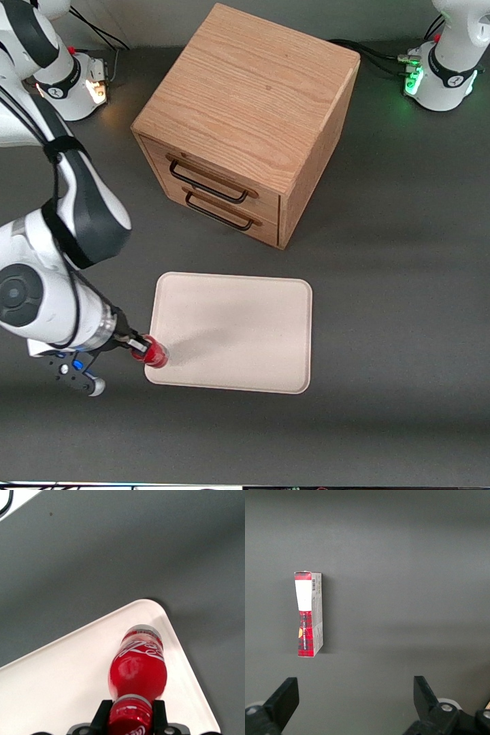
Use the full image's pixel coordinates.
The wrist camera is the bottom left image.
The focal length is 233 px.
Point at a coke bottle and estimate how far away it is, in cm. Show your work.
Pixel: (137, 670)
Edge pixels: (109, 690), (163, 691)
Span in pixels = √((163 - 109)² + (691 - 690)²) = 54 px
True span ≈ 3.9 cm
Depth = focal length · true span / span in pixels = 233 · 3.9 / 54 = 16.8 cm
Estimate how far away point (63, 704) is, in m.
0.377
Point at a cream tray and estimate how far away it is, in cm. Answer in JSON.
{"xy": [46, 695], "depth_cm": 37.7}
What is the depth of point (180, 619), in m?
0.340
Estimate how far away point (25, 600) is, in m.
0.352
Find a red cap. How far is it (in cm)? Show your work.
Pixel: (128, 731)
Edge pixels: (107, 724), (151, 724)
Span in pixels = 151 - 107 = 44 px
True span ≈ 2.3 cm
Depth = focal length · true span / span in pixels = 233 · 2.3 / 44 = 12.2 cm
